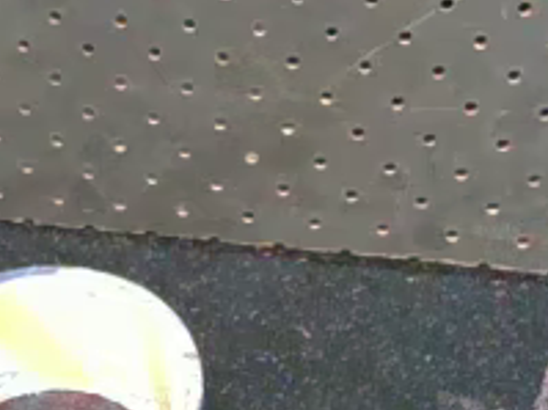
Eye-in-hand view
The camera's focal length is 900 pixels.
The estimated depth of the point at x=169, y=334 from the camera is 26.0 cm.
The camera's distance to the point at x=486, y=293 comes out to 36.4 cm.
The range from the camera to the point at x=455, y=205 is 36.1 cm.
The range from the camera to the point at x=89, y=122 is 35.5 cm.
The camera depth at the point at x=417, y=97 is 34.1 cm.
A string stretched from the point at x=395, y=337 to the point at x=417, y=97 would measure 8.7 cm.
